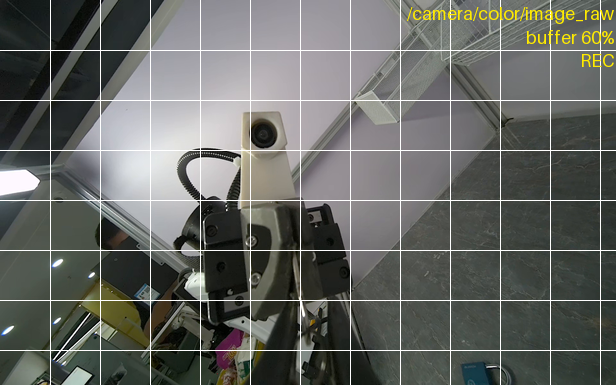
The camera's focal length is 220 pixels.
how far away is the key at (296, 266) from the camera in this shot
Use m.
0.093 meters
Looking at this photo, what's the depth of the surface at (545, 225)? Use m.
0.398 meters
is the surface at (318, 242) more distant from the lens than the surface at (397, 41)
No
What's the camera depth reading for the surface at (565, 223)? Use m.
0.377 meters
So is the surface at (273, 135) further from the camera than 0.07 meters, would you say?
Yes
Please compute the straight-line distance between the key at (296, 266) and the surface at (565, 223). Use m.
0.533 meters
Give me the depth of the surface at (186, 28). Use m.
0.622 meters
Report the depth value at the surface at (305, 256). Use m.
0.091 meters
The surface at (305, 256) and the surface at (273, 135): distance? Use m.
0.109 meters
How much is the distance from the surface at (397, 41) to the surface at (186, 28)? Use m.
0.621 meters
